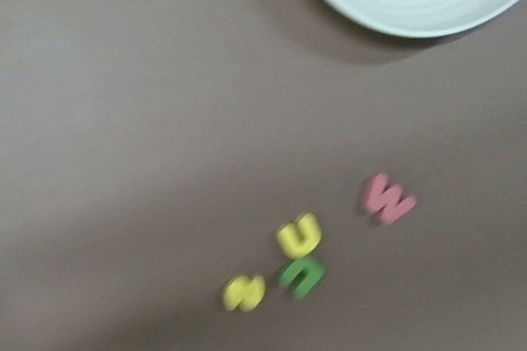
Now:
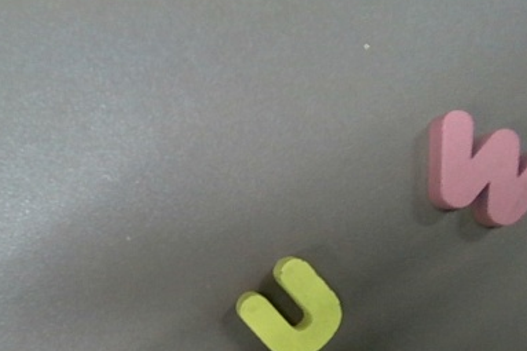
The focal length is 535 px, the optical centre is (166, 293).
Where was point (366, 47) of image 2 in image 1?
[355, 138]
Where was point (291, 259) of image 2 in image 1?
[307, 213]
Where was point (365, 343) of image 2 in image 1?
[322, 257]
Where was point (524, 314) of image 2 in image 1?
[385, 261]
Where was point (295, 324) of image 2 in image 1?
[299, 242]
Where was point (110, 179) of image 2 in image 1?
[243, 166]
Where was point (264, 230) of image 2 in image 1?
[296, 202]
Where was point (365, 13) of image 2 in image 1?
[358, 125]
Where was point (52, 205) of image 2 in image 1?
[217, 170]
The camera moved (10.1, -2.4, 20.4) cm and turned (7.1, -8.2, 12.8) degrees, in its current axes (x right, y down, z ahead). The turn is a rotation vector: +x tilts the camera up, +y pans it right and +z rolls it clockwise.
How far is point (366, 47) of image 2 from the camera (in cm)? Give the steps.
Same point in image 1: (355, 138)
Lens distortion: small
Without the rotation = (355, 138) rotated by (-7.1, 8.2, -12.8) degrees = (404, 153)
Disparity in y = 153 - 47 = 106 px
Pixels from centre = 153 - 293 = -140 px
Depth = (focal length · move down - pixels from centre · move ahead) / disparity = (535 · (-2.4) - (-140) · 20.4) / 106 = (-1284 - (-2856)) / 106 = 1572 / 106 = 14.8 cm
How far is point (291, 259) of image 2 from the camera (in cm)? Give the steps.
Same point in image 1: (307, 213)
Lens distortion: small
Without the rotation = (307, 213) rotated by (-7.1, 8.2, -12.8) degrees = (374, 238)
Disparity in x = 374 - 291 = 83 px
Pixels from centre = 374 - 166 = 208 px
Depth = (focal length · move right - pixels from centre · move ahead) / disparity = (535 · 10.1 - 208 · 20.4) / 83 = (5403.5 - 4243.2) / 83 = 1160.3 / 83 = 14.0 cm
